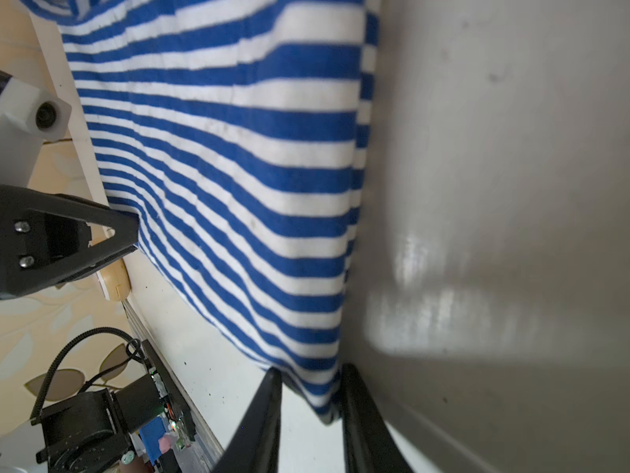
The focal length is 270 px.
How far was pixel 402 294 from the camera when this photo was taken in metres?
0.07

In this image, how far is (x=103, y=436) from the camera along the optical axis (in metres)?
0.36

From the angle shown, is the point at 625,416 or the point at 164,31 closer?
the point at 625,416

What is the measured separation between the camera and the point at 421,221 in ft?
0.20

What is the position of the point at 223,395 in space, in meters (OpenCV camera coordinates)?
(-0.080, 0.130, 0.232)

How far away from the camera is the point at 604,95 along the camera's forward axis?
38 mm

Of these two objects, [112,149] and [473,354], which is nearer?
[473,354]

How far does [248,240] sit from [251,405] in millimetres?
44

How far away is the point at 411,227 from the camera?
6.4 cm

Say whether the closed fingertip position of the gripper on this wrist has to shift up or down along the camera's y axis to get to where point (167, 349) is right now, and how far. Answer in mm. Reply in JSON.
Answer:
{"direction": "down", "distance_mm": 104}

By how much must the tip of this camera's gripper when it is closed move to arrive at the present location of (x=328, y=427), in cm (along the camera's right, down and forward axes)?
(0.9, 3.3, 2.7)

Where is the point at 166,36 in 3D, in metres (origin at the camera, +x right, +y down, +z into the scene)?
(-0.042, -0.053, 0.073)

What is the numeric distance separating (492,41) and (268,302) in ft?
0.26

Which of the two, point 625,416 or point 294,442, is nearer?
point 625,416

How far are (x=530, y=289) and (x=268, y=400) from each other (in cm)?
6.8

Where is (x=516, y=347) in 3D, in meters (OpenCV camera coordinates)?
(0.042, 0.022, 0.056)

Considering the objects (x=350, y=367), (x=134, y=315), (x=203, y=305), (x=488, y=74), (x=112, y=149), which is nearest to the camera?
(x=488, y=74)

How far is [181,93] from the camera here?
0.254 feet

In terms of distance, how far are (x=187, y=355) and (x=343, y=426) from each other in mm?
261

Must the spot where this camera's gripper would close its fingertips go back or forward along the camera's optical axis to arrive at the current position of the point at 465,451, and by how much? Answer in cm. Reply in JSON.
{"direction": "back", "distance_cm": 2.2}

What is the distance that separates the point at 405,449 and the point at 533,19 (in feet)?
0.36

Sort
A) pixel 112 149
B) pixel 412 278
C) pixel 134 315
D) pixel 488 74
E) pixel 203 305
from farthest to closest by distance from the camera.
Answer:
1. pixel 134 315
2. pixel 112 149
3. pixel 203 305
4. pixel 412 278
5. pixel 488 74

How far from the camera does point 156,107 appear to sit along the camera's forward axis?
0.09 m

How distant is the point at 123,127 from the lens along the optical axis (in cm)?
13.7

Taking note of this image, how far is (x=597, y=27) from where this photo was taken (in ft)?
0.12

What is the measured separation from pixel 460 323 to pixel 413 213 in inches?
1.05

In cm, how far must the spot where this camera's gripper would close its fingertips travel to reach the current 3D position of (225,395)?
17.0
